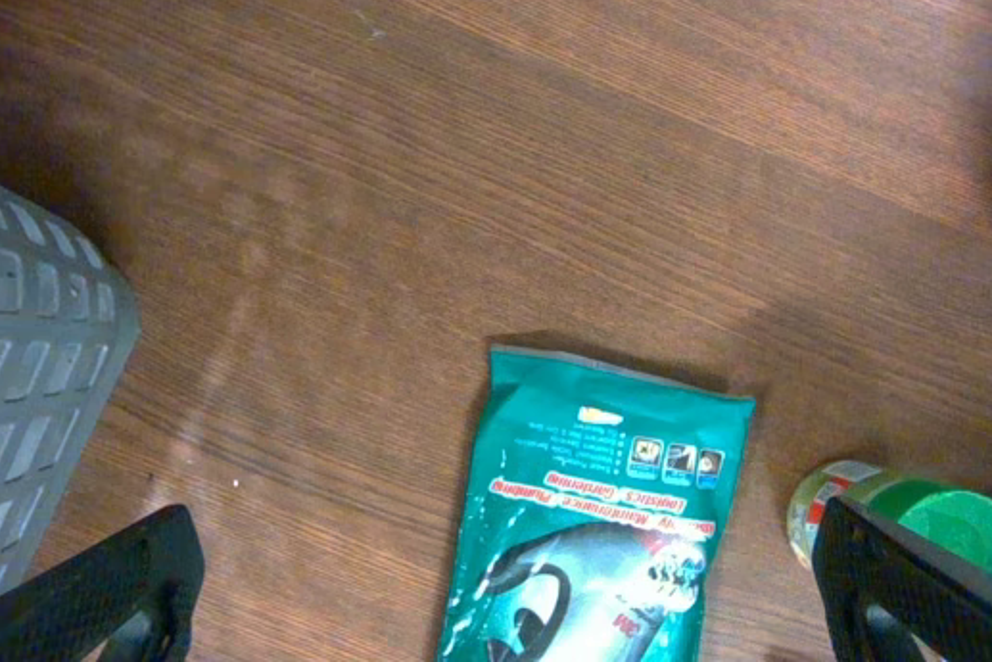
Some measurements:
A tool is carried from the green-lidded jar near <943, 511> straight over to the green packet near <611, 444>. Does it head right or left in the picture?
Left.

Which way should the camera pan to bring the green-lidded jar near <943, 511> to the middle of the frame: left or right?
Right.

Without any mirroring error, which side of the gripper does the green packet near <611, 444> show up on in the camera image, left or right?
Right.

